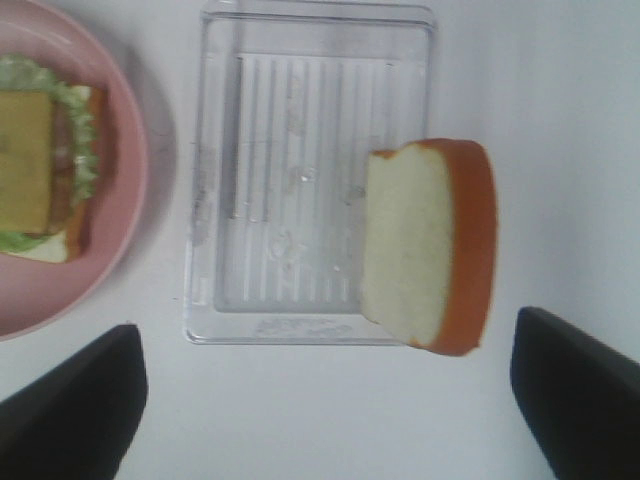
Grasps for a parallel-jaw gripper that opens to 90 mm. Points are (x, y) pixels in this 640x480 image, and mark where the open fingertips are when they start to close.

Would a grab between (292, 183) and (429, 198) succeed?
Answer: No

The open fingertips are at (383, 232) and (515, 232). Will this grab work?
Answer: Yes

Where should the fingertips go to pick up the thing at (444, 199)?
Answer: [[382, 341], [505, 294]]

